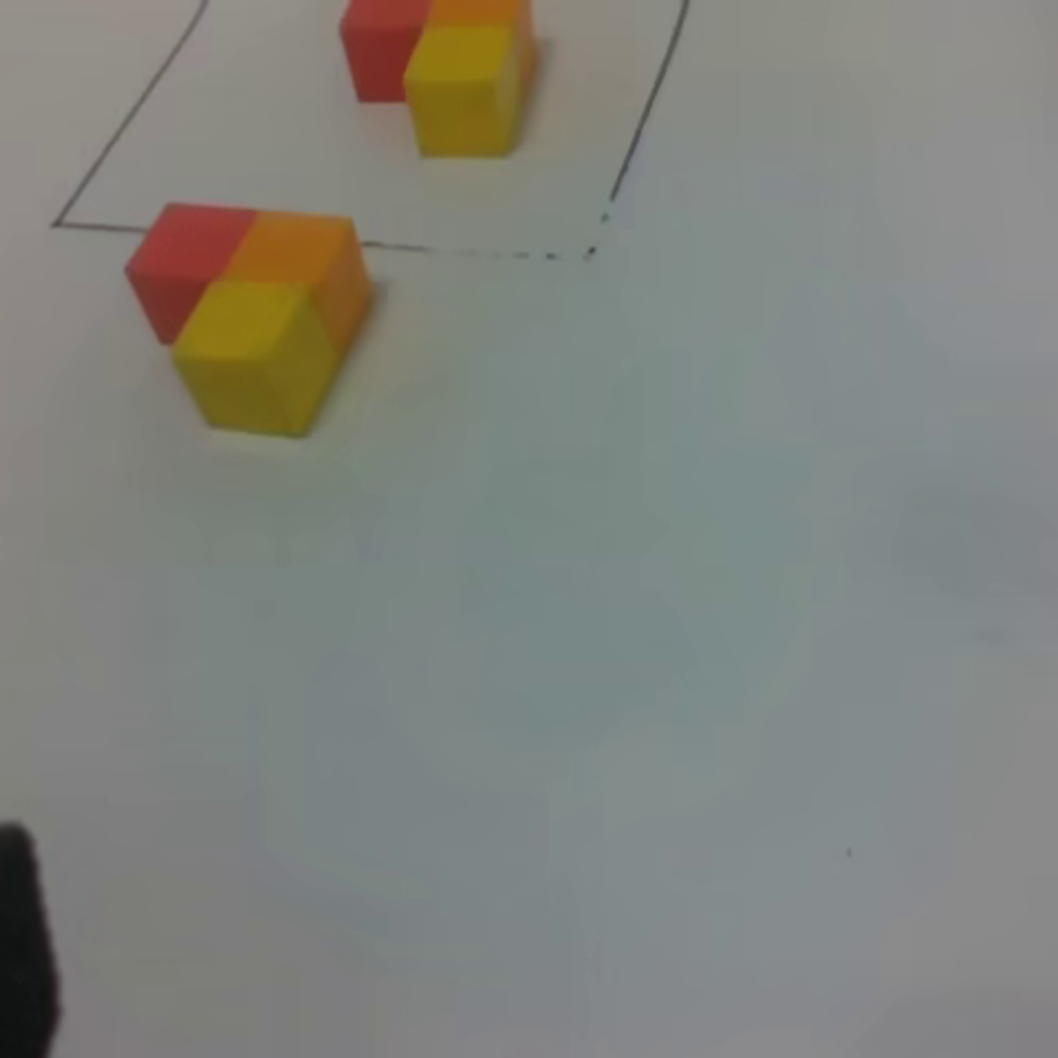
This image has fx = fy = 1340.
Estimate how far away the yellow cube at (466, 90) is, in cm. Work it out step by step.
Real size ≈ 5.2 cm
Opposite edges: (406, 90), (521, 90)
Size in the image = 521 - 406 = 115 px
Distance from the camera = focal length · real size / size in the image = 1340 · 5.2 / 115 = 60.6 cm
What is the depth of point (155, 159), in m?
0.628
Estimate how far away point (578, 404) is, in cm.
49.8
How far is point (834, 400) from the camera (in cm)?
48.4
